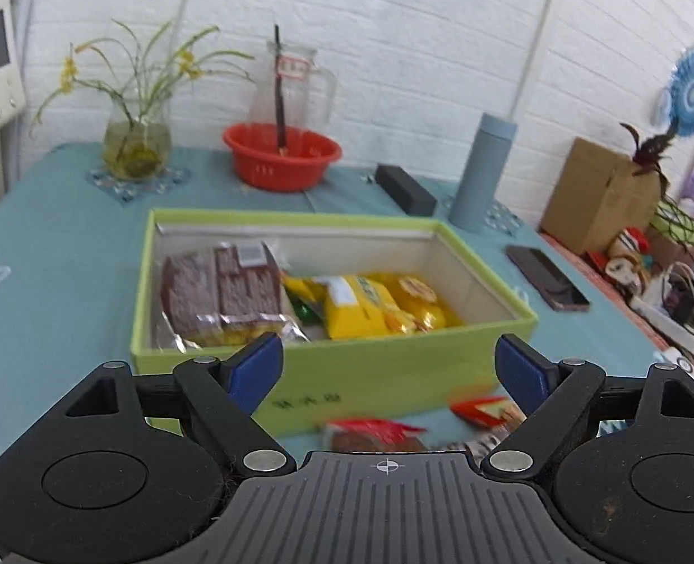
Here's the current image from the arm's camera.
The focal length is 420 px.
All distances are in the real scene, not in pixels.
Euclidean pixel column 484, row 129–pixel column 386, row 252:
30 centimeters
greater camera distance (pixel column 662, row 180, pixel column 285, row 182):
Pixel column 662, row 180
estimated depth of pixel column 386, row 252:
41 centimeters
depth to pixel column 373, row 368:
26 centimeters
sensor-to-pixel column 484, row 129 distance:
57 centimeters
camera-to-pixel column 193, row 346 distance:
25 centimeters
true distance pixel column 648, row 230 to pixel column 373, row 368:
100 centimeters
